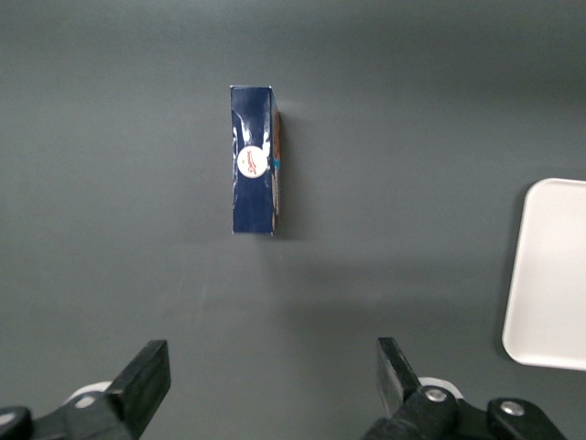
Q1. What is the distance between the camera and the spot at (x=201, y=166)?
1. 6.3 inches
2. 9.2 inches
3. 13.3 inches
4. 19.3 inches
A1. 4.

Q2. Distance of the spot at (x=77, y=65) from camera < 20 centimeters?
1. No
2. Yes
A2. 1.

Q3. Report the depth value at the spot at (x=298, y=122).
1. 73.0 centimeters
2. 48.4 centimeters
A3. 2.

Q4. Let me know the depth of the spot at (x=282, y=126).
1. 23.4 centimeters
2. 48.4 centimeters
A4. 2.

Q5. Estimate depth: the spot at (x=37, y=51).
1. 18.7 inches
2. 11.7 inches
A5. 1.

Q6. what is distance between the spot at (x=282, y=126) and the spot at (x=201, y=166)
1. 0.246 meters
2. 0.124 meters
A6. 2.

